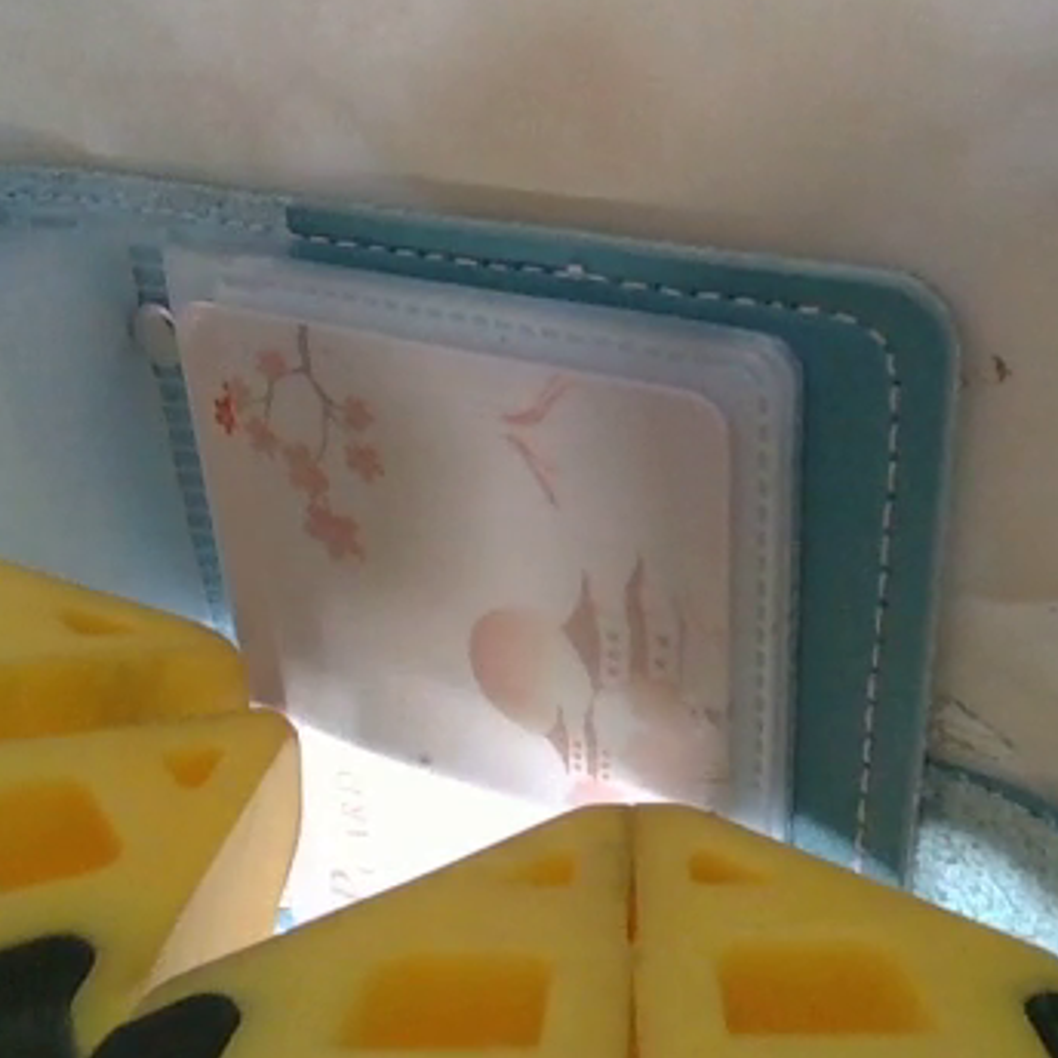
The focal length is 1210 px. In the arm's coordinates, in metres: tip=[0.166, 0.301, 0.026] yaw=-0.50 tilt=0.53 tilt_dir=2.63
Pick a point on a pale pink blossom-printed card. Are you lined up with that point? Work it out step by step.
Pale pink blossom-printed card: at (478, 545)
Going straight down, the gripper lands at: (695, 788)
Offset right in the image: about -0.021 m
Offset up in the image: about 0.017 m
Image right, in the arm's axes = (cos(yaw), sin(yaw)) = (cos(-0.50), sin(-0.50)) = (0.878, -0.479)
Image up, in the arm's axes = (-sin(yaw), cos(yaw)) = (0.479, 0.878)
Move = offset right * image right + offset up * image up = -0.021 * (0.878, -0.479) + 0.017 * (0.479, 0.878) = (-0.010, 0.025) m
Goal = tip + move = (0.166, 0.301) + (-0.010, 0.025) = (0.156, 0.326) m
Length of the move = sqrt((-0.010)^2 + 0.025^2) = 0.027 m
Lined up (within 0.02 m)? 0.027 >= 0.02, so no
